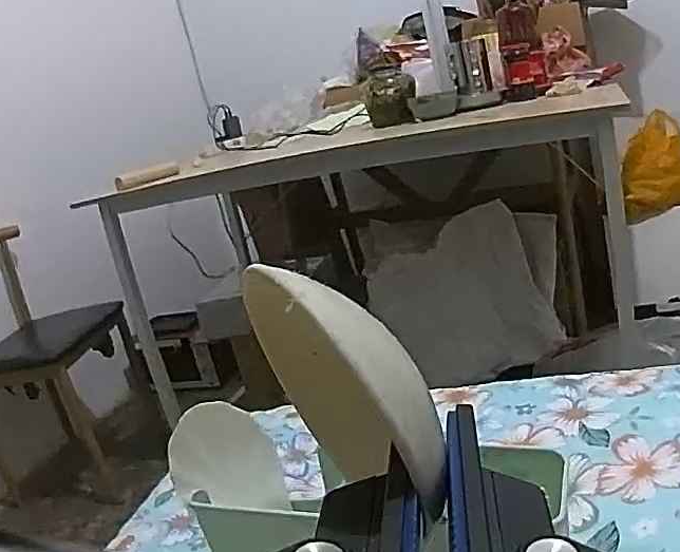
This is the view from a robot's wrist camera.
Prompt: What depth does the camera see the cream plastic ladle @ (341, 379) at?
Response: 4.2 in

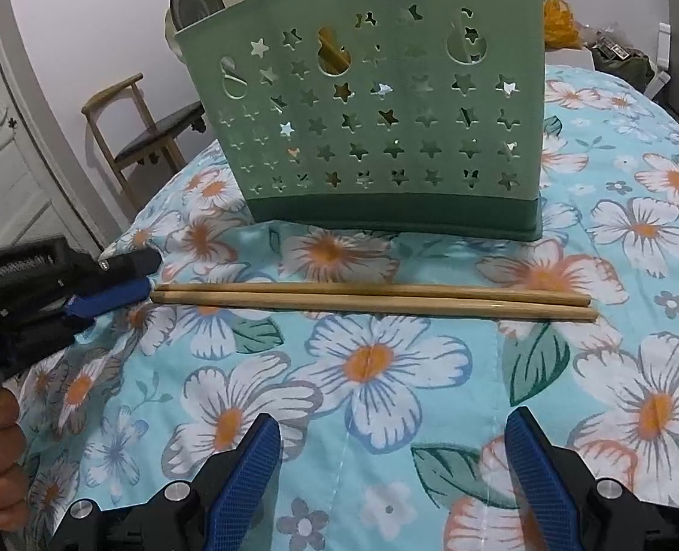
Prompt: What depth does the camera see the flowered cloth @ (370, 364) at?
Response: 5.3 in

